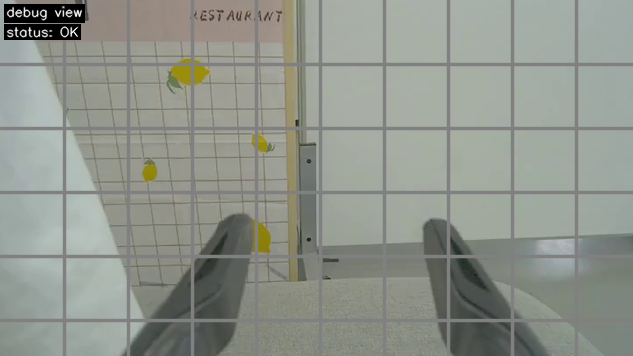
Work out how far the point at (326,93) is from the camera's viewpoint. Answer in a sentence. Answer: The camera sees the point at (326,93) at a depth of 103.8 cm.
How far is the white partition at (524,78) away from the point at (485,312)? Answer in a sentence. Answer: The 3D distance between the white partition at (524,78) and the point at (485,312) comes to 112.6 cm.
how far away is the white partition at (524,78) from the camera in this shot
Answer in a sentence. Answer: Seen from the camera, the white partition at (524,78) lies at a depth of 105.7 cm.
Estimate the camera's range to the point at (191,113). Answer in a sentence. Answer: The depth of the point at (191,113) is 86.6 cm.
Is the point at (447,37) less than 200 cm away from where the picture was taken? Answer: Yes.
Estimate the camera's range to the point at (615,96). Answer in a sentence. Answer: Looking through the camera, the point at (615,96) is about 108.5 cm away.
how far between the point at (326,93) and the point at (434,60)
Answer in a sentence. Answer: The distance from the point at (326,93) to the point at (434,60) is 27.2 cm.
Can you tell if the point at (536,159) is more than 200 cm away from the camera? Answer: No.
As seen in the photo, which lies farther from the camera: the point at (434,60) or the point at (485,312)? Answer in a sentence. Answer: Of the point at (434,60) and the point at (485,312), the more distant from the viewpoint is the point at (434,60).
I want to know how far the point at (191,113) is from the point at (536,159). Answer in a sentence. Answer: The estimated distance from the point at (536,159) to the point at (191,113) is 87.5 cm.
